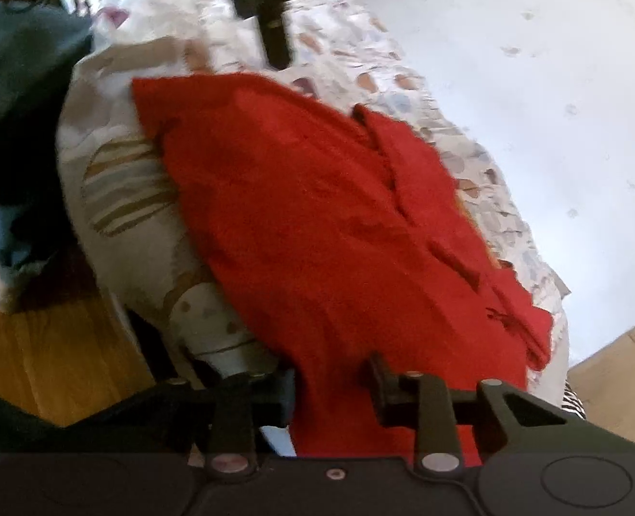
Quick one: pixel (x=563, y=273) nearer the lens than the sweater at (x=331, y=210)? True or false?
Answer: False
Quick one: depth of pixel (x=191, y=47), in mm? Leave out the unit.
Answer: 295
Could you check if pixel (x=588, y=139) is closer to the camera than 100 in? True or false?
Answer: True
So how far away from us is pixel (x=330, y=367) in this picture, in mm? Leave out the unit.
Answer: 136
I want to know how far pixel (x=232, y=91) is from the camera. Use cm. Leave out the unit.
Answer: 23.6
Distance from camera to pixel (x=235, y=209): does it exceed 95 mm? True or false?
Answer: True
